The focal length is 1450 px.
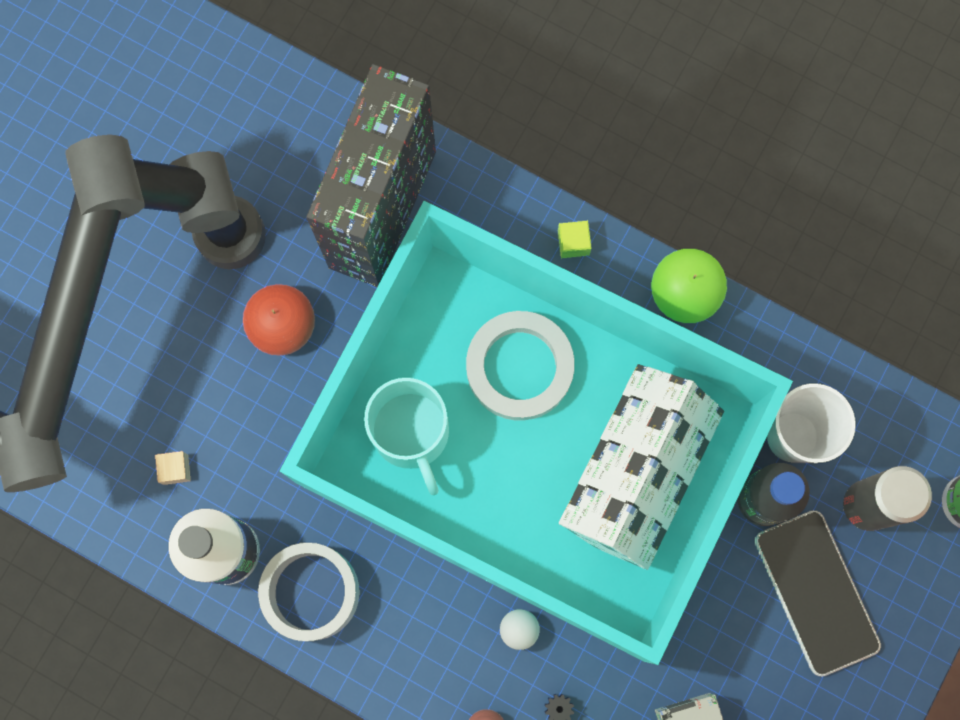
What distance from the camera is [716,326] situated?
1528 mm

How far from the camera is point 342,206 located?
1.346 metres

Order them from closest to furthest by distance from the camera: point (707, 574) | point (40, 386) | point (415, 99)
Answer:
point (40, 386) → point (415, 99) → point (707, 574)

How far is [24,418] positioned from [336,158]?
1.208 feet

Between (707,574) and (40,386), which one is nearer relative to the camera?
(40,386)

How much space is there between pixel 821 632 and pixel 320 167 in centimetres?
71.4

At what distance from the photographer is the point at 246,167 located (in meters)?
1.562

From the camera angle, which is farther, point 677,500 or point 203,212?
point 677,500

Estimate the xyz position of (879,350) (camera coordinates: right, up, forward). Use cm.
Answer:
(62.4, 1.5, 226.0)

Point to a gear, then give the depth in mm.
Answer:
(555,704), 1437 mm

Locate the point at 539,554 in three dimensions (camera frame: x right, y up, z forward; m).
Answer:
(0.061, -0.199, 1.483)

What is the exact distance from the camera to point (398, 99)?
136.5 cm

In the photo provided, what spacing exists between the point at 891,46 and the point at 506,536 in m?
1.278

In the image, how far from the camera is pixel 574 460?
1.500m

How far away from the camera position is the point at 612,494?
1408mm

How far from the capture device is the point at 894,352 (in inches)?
88.96

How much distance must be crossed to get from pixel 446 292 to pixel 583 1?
3.284ft

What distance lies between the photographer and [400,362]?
4.985 feet
